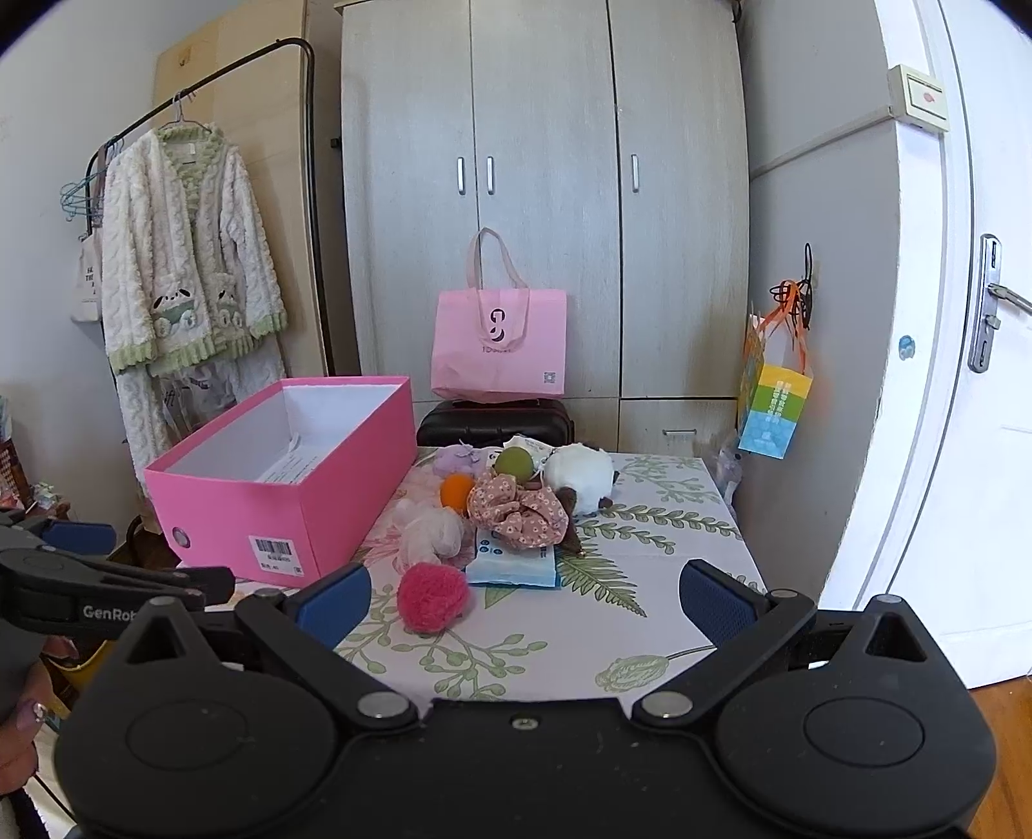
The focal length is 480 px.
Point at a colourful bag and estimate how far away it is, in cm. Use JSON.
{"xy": [500, 342], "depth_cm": 109.6}
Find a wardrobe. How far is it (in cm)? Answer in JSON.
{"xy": [585, 129], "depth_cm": 96.8}
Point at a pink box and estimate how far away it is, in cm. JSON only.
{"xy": [277, 490], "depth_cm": 33.9}
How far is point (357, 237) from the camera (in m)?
1.102
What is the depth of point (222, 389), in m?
1.366
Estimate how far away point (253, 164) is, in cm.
109.2
